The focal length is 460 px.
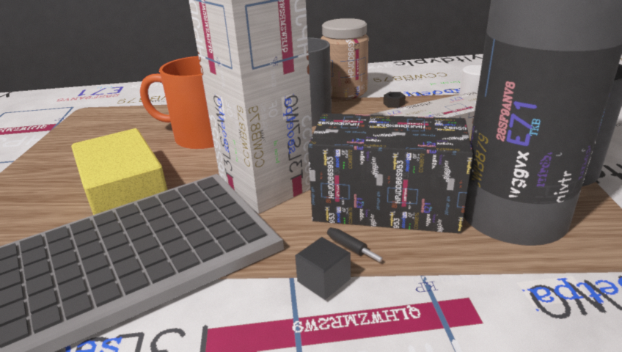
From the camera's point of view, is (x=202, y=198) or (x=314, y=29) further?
(x=314, y=29)

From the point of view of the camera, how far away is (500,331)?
0.30 metres

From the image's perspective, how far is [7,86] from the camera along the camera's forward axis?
911 mm

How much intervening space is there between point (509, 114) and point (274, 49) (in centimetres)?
18.2

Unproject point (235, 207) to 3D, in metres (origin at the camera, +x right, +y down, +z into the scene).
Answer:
(-0.066, 0.027, 0.400)

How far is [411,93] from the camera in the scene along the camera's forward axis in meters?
0.67

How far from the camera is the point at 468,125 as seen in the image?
513 mm

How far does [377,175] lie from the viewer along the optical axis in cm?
36.7

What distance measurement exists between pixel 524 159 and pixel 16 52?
0.94 m

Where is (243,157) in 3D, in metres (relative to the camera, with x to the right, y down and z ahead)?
(-0.059, -0.016, 0.399)

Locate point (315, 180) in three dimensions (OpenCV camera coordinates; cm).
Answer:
(0.3, 0.3, 38.1)

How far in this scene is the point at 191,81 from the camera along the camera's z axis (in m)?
0.50

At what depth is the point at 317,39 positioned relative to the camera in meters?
0.58

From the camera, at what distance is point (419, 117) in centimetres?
39.9

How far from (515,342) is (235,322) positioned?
0.18m

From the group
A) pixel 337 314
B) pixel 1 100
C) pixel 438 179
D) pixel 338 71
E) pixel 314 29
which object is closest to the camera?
pixel 337 314

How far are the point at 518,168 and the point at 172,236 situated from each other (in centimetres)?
27.1

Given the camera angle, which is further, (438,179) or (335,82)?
(335,82)

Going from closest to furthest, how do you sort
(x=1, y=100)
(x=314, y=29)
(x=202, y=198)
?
(x=202, y=198), (x=1, y=100), (x=314, y=29)

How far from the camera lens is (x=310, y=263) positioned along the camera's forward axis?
0.32 meters

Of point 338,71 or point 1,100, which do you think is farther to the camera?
point 1,100

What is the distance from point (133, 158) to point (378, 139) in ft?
0.78

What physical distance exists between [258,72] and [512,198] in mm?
218
